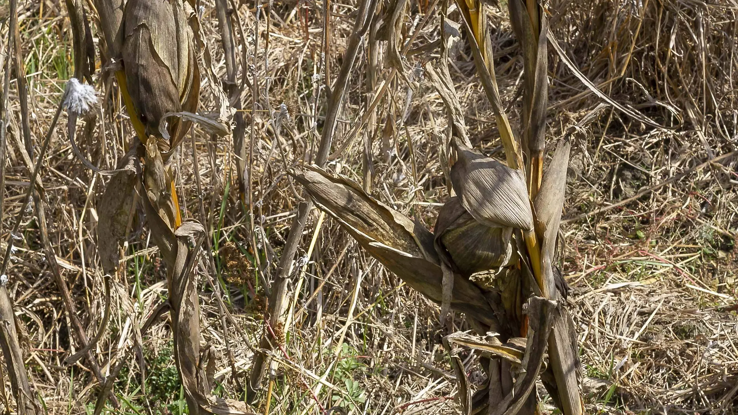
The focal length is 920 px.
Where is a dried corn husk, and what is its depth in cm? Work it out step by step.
Pixel: (392, 240)
Endpoints: (302, 170), (496, 324)
Size in pixels = sqrt((496 - 302)**2 + (324 - 170)**2) = 248 px
True size ~ 23.0 cm
Distance = focal length * true size / size in pixels = 920 * 23.0 / 248 = 85.3 cm
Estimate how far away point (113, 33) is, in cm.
85.1
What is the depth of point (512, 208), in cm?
77.2
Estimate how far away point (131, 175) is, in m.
0.920
